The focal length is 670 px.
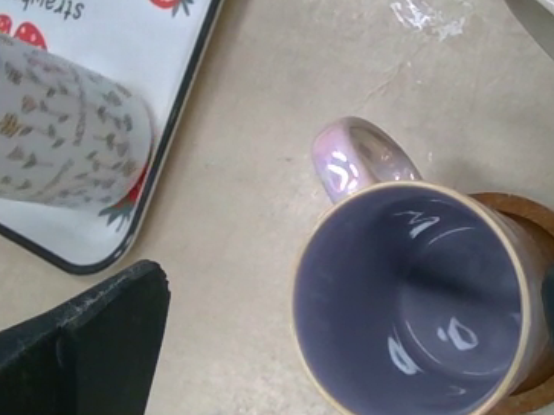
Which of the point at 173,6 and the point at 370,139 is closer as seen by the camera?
the point at 370,139

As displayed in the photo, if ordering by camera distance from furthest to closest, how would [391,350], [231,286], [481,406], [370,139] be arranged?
[231,286]
[391,350]
[370,139]
[481,406]

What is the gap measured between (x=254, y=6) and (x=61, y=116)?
132mm

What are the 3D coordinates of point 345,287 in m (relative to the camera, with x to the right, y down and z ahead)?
(0.028, 0.032, 0.264)

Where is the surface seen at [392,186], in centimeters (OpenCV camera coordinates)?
(4.1, -0.7, 22.7)

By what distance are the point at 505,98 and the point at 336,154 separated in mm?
126

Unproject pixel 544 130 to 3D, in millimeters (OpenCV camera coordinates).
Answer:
(135, -39, 320)

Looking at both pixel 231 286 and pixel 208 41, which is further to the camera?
pixel 208 41

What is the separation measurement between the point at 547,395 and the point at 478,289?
6.0 cm

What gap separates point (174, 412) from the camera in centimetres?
41.3

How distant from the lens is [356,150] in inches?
10.04

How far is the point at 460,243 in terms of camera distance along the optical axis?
315 millimetres

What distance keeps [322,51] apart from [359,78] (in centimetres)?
3.0

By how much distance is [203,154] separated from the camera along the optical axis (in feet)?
1.387

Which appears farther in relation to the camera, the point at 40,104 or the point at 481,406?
the point at 40,104

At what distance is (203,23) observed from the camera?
1.349 ft

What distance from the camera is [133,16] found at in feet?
1.505

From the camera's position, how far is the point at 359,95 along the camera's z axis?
37.4 centimetres

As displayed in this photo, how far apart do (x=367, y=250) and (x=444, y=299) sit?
7.3 centimetres

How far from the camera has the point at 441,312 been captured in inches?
12.74

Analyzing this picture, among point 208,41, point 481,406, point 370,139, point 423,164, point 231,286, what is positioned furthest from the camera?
point 208,41

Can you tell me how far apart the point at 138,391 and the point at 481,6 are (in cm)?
28.7

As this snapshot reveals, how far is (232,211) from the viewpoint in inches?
16.06
